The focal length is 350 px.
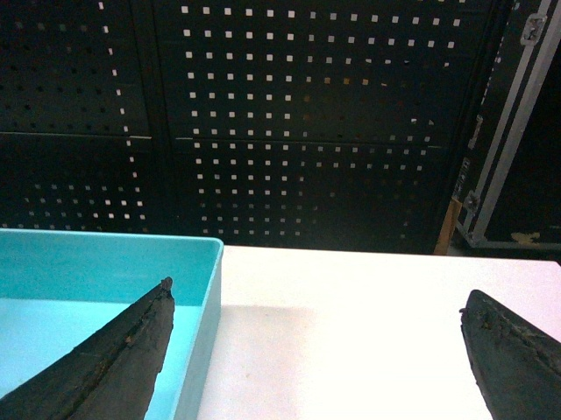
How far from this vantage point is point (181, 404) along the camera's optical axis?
23.5 centimetres

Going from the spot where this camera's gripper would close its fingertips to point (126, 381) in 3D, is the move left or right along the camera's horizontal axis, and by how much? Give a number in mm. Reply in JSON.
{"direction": "left", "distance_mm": 44}

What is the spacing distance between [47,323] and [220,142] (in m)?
0.46

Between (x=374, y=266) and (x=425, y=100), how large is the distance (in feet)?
1.27

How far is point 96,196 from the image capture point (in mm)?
811

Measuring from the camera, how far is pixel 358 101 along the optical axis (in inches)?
27.62

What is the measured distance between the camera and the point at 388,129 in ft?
2.41

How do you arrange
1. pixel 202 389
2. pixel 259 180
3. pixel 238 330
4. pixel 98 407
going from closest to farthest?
pixel 98 407 → pixel 202 389 → pixel 238 330 → pixel 259 180

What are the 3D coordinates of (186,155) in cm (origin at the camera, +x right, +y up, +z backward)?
(-21.7, 13.5, -75.5)

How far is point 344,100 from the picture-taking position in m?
0.70

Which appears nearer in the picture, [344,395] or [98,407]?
[98,407]

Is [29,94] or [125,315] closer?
[125,315]

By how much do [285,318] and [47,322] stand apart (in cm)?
27.3

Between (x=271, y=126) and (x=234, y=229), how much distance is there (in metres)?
0.27

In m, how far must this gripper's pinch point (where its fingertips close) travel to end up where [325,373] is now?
0.30

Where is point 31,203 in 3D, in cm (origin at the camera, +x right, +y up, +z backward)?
(-60.4, 3.5, -82.2)

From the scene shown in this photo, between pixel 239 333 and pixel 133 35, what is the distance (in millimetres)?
564

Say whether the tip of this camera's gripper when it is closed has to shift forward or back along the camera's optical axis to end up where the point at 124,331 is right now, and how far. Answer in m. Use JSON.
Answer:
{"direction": "back", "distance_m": 0.024}

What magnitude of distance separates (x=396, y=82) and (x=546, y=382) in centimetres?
70.0

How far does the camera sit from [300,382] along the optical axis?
355 millimetres

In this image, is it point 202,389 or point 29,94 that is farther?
point 29,94

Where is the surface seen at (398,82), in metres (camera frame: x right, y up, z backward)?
(0.217, 0.265, -0.683)

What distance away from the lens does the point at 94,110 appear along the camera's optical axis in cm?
70.7

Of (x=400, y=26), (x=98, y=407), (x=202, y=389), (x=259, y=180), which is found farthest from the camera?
(x=259, y=180)

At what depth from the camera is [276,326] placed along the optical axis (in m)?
0.42

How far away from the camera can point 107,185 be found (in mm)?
797

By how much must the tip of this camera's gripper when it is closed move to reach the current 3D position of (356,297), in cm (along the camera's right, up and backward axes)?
(8.2, -8.3, -36.0)
